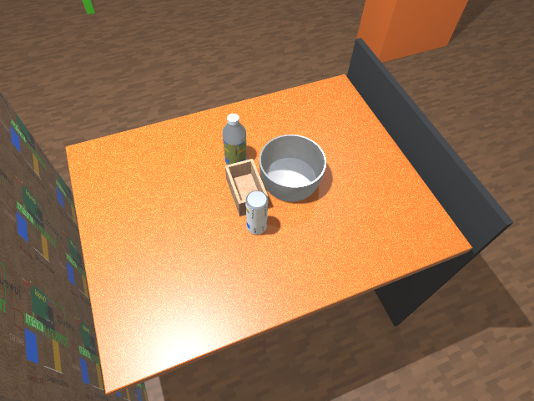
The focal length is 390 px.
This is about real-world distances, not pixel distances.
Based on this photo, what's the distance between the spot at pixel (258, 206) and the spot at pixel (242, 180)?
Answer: 8.3 inches
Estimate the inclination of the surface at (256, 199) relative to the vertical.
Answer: 90 degrees
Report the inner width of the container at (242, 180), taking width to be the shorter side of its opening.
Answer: 2.5 inches
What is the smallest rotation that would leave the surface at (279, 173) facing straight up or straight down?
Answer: 0 degrees
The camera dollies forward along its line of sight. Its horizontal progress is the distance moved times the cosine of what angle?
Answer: 58 degrees
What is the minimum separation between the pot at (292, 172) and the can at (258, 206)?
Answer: 2.6 inches
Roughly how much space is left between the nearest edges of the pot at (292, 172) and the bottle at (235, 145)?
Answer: 2.0 inches
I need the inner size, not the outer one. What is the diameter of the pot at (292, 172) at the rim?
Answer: 6.7 inches
